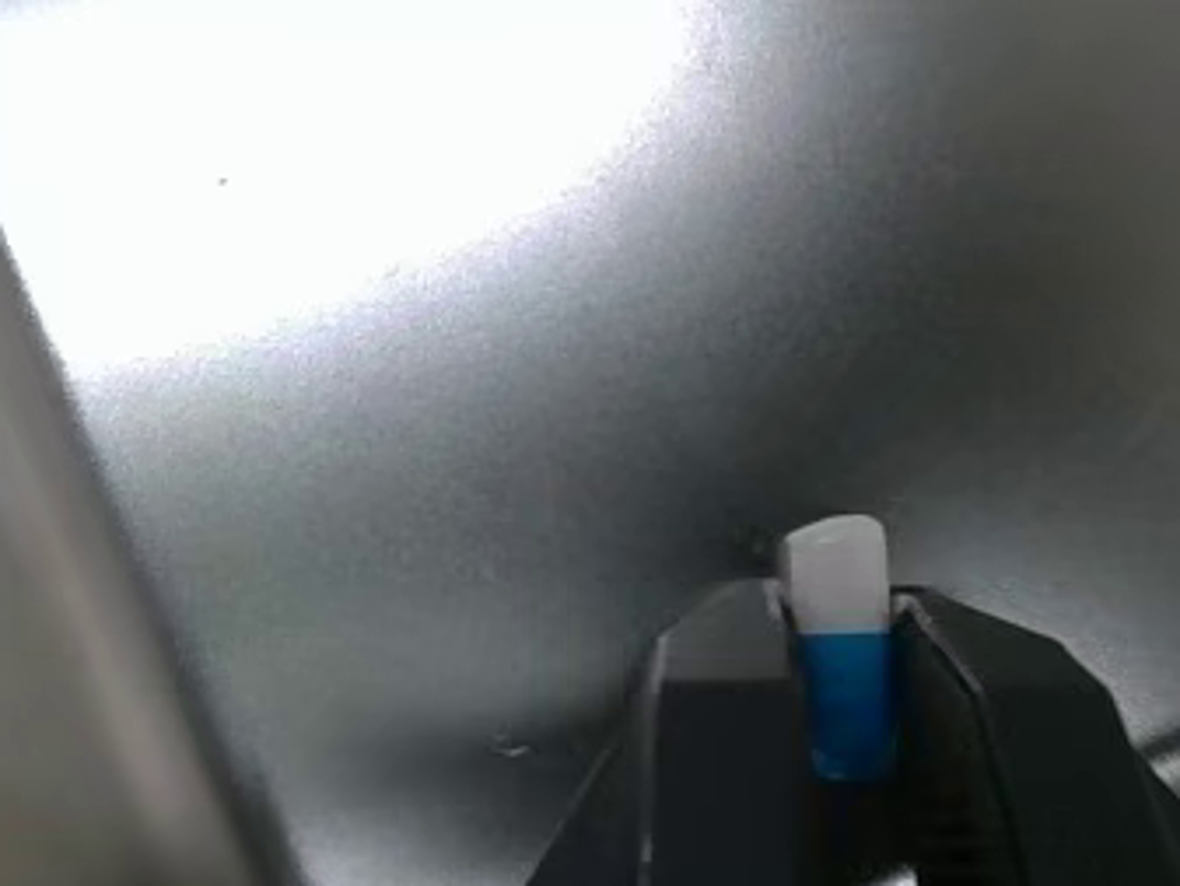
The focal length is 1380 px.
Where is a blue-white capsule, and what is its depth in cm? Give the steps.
Position in the image: (838, 628)
Edges: (826, 518), (870, 777)
Apparent span = sqrt((870 - 826)^2 + (777 - 518)^2) = 263 px
Actual span ≈ 2.0 cm
Depth = focal length * actual span / apparent span = 1380 * 2.0 / 263 = 10.5 cm
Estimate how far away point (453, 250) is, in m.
0.108
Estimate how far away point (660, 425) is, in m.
0.109
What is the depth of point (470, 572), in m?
0.106
